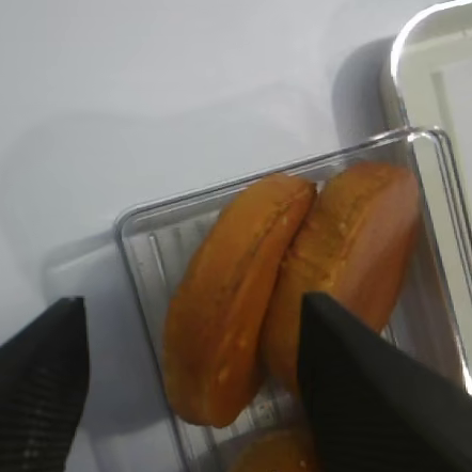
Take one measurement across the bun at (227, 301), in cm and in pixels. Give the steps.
Actual span ≈ 8.3 cm
Edges: (193, 422), (262, 179)
Apparent span = √((262 - 193)² + (422 - 179)²) = 253 px
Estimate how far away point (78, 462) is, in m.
0.237
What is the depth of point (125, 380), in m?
0.238
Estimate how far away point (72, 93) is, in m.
0.229
